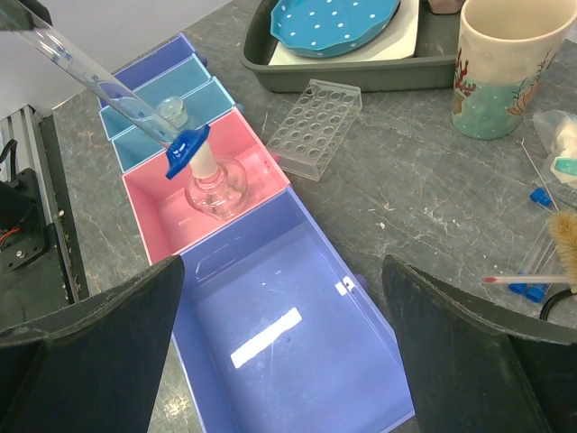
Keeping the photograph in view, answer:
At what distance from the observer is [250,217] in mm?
367

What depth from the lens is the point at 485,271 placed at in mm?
343

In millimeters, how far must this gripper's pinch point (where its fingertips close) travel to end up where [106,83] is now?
216

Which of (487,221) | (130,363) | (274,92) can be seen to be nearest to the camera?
(130,363)

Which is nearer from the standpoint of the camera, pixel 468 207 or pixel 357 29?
pixel 468 207

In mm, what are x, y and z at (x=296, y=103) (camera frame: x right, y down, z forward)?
(14, -170, 526)

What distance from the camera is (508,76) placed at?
32.7 cm

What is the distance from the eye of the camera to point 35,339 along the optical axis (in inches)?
2.69

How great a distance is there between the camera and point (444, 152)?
419 mm

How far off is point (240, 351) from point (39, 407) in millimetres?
315

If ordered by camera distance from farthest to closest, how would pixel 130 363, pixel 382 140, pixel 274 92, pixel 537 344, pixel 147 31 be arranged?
pixel 147 31, pixel 274 92, pixel 382 140, pixel 130 363, pixel 537 344

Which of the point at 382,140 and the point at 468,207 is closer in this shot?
the point at 468,207

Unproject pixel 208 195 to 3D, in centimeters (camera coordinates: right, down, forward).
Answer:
(-9.0, -2.5, 40.7)

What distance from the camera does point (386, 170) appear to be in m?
0.428

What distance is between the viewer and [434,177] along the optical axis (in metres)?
0.407

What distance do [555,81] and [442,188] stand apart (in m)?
0.205

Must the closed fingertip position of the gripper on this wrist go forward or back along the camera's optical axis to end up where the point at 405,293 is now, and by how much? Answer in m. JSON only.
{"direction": "back", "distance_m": 0.026}

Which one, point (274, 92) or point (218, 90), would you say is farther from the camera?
point (274, 92)

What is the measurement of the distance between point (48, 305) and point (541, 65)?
2.027 ft

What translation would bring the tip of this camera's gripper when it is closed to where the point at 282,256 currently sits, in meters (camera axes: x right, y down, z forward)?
(-0.003, 0.024, 0.254)

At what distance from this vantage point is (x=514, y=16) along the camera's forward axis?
34.2 centimetres

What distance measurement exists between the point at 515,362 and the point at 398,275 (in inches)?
2.56

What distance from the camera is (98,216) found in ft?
1.698

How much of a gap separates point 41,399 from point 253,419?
12.07 inches

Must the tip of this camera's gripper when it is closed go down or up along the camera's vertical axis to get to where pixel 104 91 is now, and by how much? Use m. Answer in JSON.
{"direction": "up", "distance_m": 0.116}

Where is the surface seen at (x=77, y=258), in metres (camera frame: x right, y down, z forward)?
(-0.295, 0.058, 0.493)

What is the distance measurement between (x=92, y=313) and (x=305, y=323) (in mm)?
291
